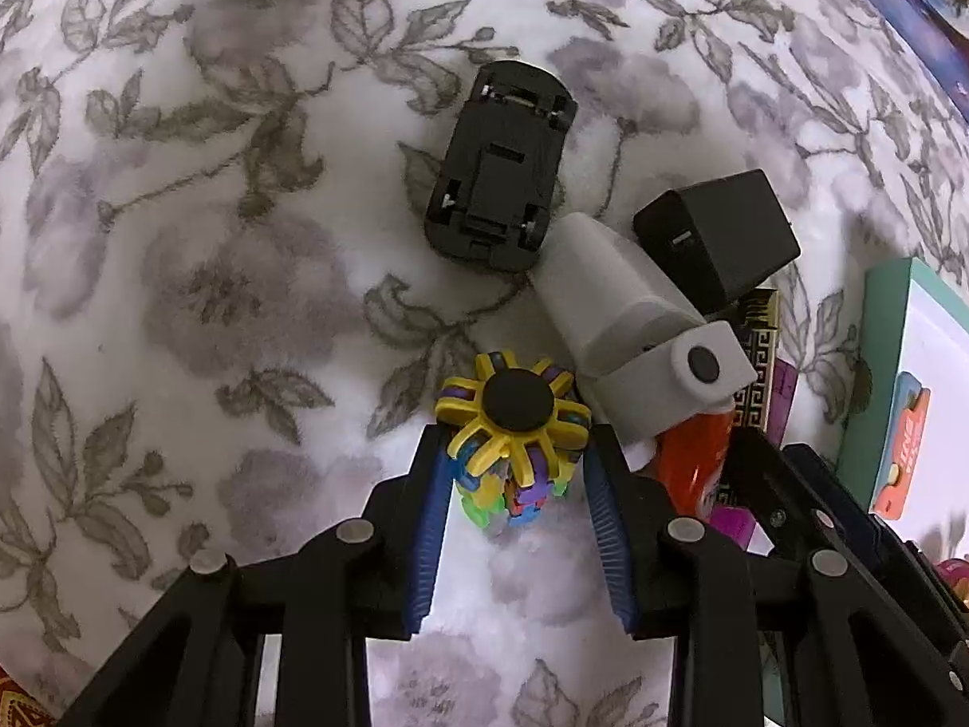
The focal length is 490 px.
<question>If the gripper is at the image centre, which way, left or right, must it move in the image to get away from the floral cloth at column 194, row 242?</question>
<answer>Right.</answer>
<question>Going straight to the orange lighter from the yellow spinner toy at column 511, row 431, does the wrist move toward the image's right or left side?</question>
<answer>Right.</answer>
<question>If this image had been mistakenly mirrored left-to-right, on which side of the yellow spinner toy at column 511, row 431 would the orange lighter appear, right or left?</question>
<answer>Left.</answer>
<question>Which of the image's two halves, left or right, should you print if you want the part of the floral cloth at column 194, row 242 in the print?</question>
<answer>Left.</answer>
